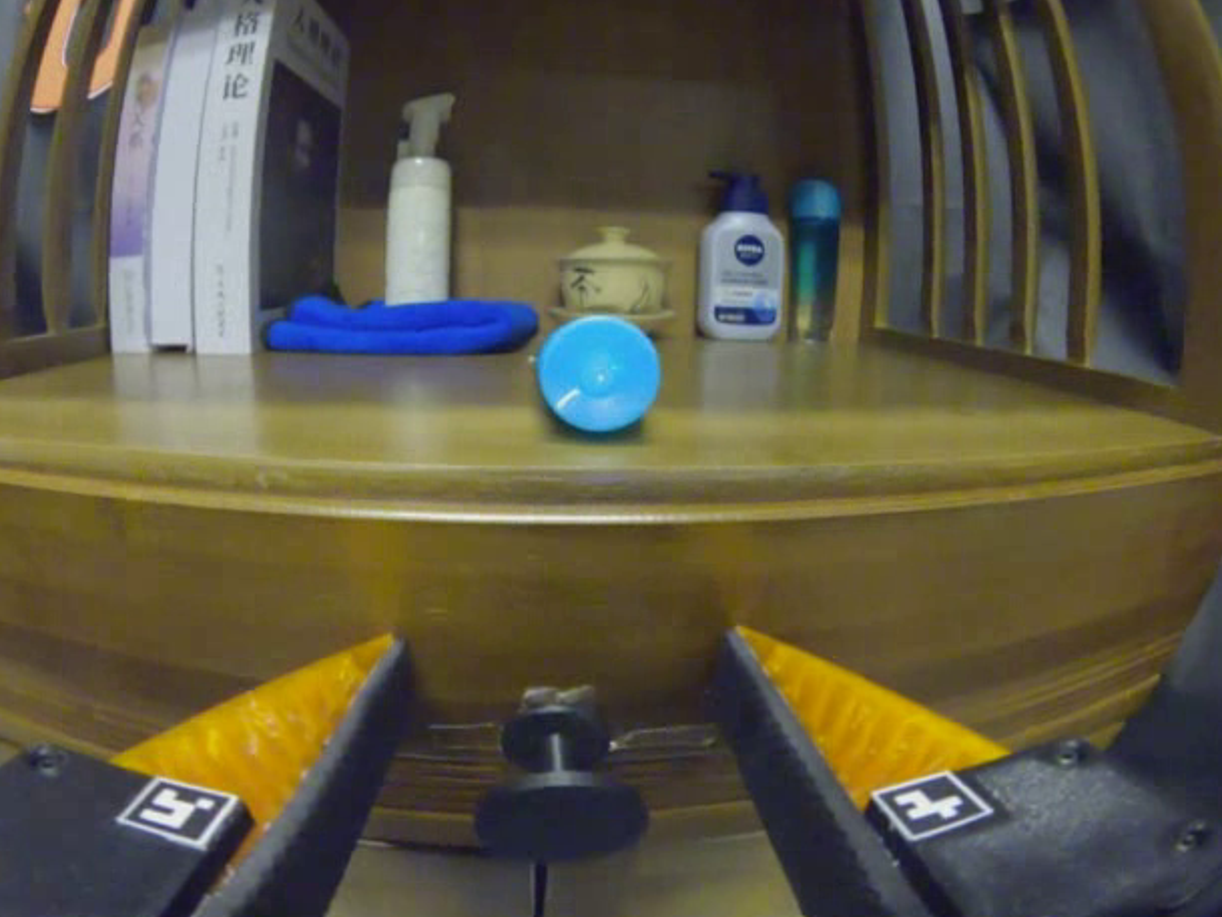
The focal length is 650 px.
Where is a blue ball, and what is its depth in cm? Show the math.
Position in the image: (600, 358)
Edge pixels: (538, 374), (659, 374)
Size in pixels = 659 - 538 = 121 px
True size ≈ 3.0 cm
Distance = focal length * true size / size in pixels = 650 * 3.0 / 121 = 16.1 cm
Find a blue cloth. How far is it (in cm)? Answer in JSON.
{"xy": [450, 328], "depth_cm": 33.2}
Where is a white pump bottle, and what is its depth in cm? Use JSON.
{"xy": [424, 181], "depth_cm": 40.5}
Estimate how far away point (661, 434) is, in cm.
16.7
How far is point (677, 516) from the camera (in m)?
0.132
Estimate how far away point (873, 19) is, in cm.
38.8
